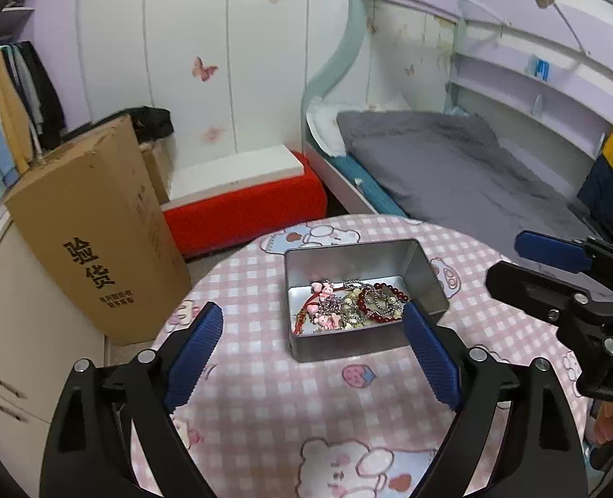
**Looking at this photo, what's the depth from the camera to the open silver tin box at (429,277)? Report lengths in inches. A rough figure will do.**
The open silver tin box at (429,277) sits about 9in away.

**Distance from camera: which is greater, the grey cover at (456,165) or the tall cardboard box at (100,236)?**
The grey cover, it's more distant.

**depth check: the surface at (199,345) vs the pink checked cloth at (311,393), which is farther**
It would be the pink checked cloth at (311,393).

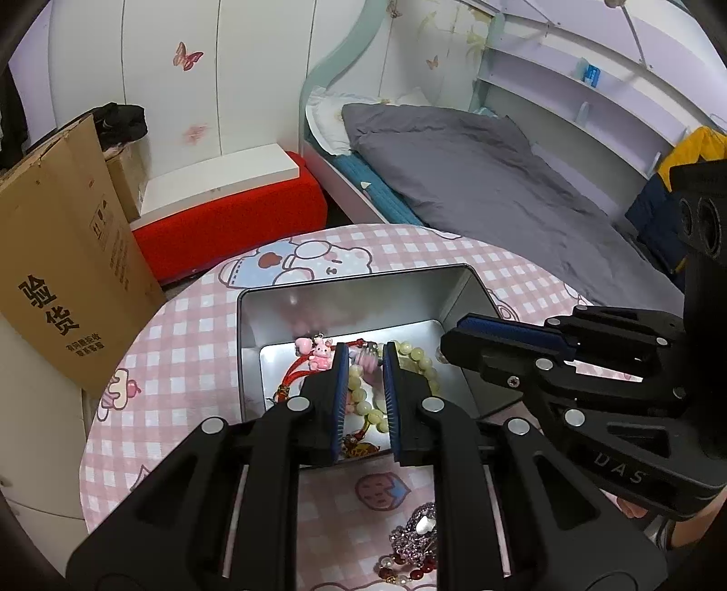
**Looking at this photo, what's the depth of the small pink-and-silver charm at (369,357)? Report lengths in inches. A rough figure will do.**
The small pink-and-silver charm at (369,357) sits about 7in away.

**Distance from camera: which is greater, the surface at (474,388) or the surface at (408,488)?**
The surface at (474,388), it's more distant.

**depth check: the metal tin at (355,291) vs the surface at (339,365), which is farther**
It would be the metal tin at (355,291).

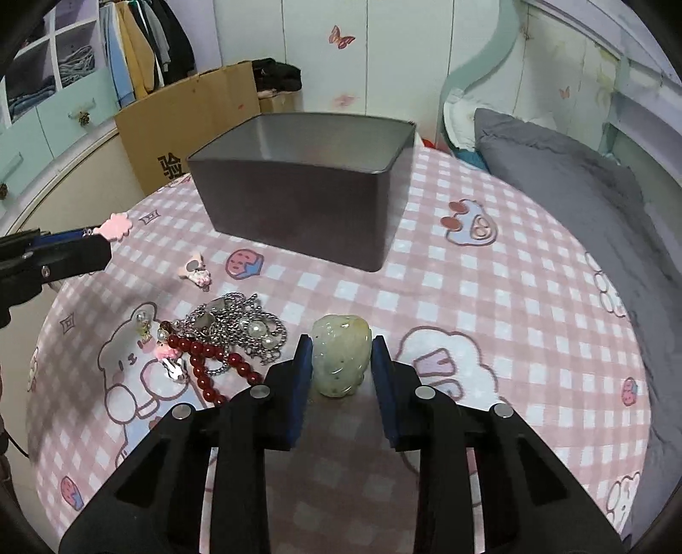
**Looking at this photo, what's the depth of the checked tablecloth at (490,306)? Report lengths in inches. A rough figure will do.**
The checked tablecloth at (490,306) sits about 6in away.

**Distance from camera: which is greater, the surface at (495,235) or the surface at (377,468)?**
The surface at (495,235), it's more distant.

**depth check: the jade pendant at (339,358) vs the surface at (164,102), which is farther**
It would be the surface at (164,102).

